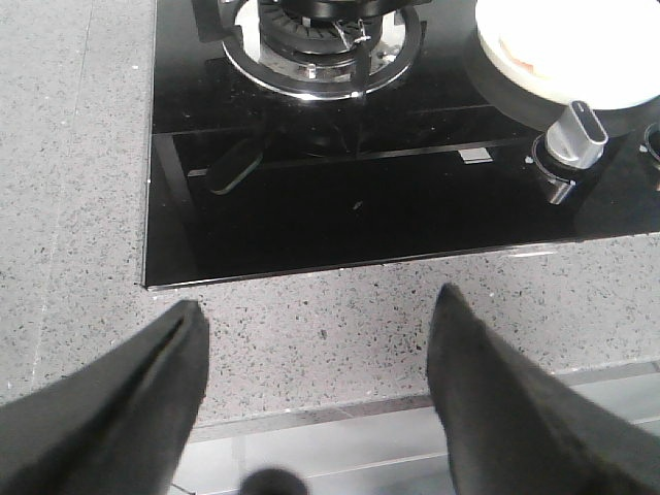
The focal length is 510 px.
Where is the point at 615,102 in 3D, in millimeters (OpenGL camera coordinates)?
(225, 98, -406)

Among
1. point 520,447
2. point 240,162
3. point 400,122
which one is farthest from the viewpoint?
point 400,122

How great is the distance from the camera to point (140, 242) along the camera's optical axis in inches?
13.53

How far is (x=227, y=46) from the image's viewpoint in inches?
16.96

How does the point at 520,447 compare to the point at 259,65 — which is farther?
the point at 259,65

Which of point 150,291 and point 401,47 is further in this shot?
point 401,47

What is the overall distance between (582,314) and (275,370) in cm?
19.6

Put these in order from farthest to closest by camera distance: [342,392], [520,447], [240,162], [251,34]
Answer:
[251,34]
[240,162]
[342,392]
[520,447]

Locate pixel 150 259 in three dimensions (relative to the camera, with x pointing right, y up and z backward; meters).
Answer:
(-0.118, -0.021, -0.334)

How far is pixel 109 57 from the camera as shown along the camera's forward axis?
440mm

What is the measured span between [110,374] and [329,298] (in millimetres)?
249

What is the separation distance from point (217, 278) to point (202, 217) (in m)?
0.050

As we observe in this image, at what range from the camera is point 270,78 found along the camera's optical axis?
0.415m

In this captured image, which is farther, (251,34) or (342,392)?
(251,34)

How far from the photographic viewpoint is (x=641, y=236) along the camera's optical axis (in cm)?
35.9

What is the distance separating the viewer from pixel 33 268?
33.1cm

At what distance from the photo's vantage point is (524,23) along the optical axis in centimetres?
46.6

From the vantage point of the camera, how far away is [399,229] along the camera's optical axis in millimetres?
352

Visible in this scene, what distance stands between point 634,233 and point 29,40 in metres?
0.511

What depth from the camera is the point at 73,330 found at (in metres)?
0.309

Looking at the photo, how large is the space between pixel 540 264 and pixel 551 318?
0.126 ft

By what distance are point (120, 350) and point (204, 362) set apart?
0.027 meters

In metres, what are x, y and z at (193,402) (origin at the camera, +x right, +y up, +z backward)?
(-0.028, -0.036, -0.106)
